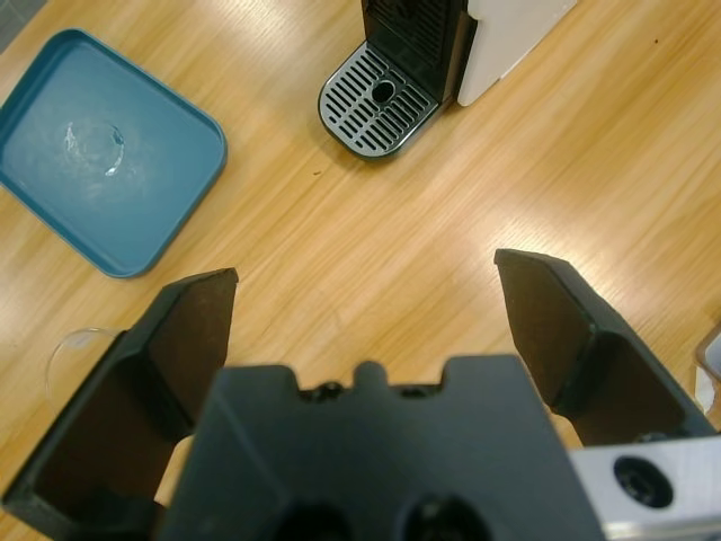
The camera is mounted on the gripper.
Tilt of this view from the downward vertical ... 9 degrees
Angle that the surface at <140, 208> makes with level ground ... 0 degrees
